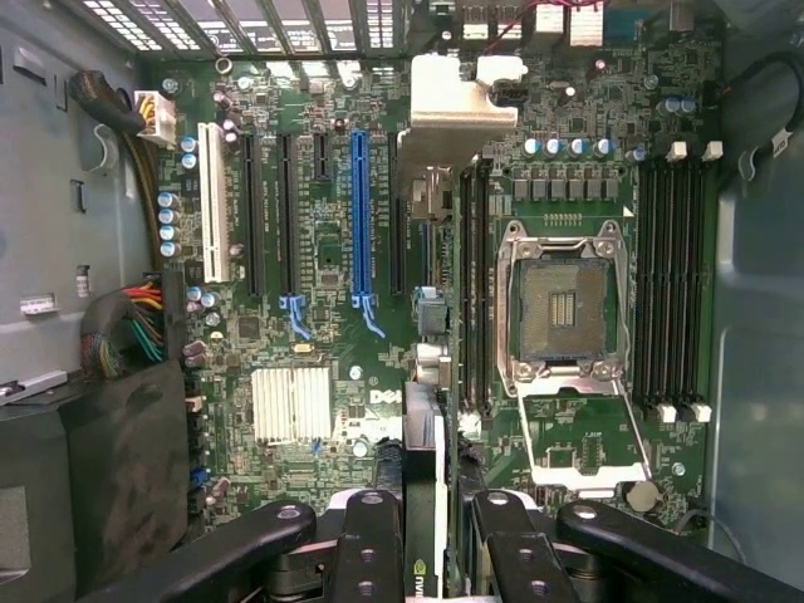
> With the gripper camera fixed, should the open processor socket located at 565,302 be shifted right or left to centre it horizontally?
left
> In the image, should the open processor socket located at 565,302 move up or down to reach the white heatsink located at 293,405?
down
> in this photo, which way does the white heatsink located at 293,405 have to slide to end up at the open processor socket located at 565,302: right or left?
right
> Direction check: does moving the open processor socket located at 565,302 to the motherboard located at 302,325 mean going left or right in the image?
left
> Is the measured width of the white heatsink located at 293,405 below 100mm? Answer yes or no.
yes
